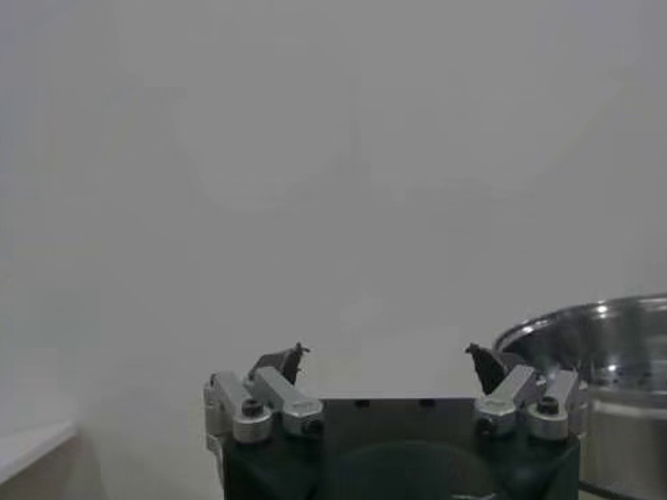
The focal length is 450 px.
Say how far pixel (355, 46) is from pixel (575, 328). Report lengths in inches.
18.7 in

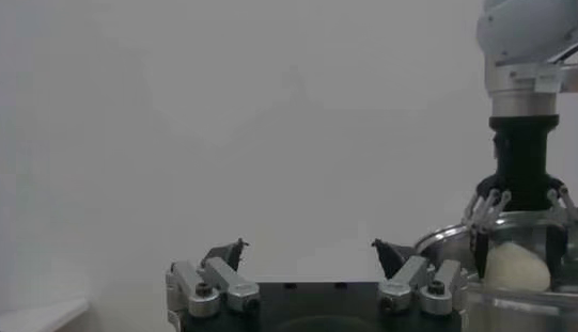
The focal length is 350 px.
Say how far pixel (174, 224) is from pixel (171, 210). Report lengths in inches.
1.1 in

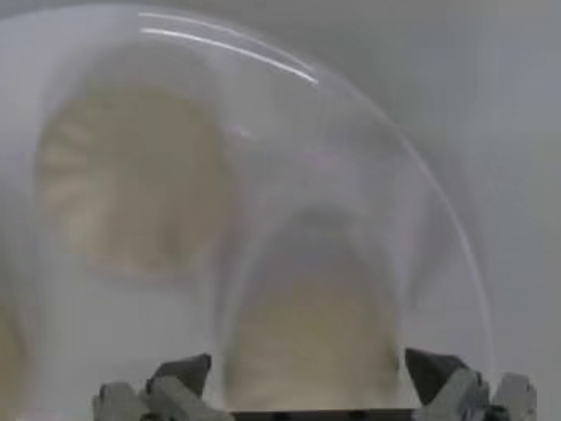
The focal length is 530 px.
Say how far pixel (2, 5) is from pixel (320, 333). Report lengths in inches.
8.3 in

